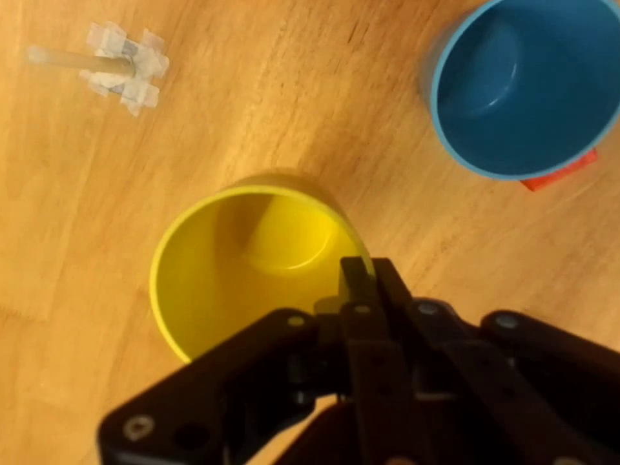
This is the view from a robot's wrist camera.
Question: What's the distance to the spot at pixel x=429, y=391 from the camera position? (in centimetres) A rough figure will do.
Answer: 11 centimeters.

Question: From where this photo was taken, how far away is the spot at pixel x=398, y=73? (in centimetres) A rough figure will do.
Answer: 28 centimeters.

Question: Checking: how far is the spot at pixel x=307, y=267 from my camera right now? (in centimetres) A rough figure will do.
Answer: 24 centimeters.

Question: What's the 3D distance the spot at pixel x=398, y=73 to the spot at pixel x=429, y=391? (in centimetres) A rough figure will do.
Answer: 21 centimeters.

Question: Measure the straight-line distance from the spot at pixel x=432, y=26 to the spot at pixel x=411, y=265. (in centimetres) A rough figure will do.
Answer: 15 centimeters.

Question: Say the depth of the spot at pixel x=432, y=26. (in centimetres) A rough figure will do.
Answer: 27 centimeters.

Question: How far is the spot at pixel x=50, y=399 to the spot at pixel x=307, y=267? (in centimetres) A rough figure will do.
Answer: 29 centimeters.

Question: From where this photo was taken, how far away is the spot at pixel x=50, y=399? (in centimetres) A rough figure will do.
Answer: 39 centimeters.

